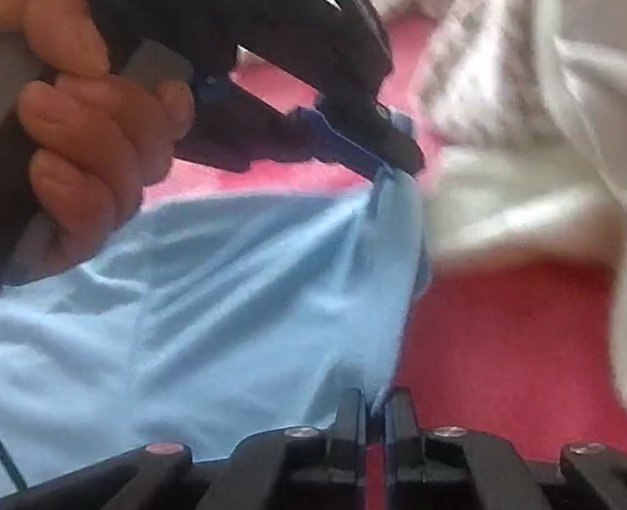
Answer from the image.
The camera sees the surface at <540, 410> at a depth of 0.182 m.
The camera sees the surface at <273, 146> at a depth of 0.251 m.
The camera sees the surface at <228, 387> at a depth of 0.222 m.
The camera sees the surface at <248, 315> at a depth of 0.244 m.
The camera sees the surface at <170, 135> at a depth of 0.171 m.
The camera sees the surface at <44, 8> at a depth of 0.137 m.
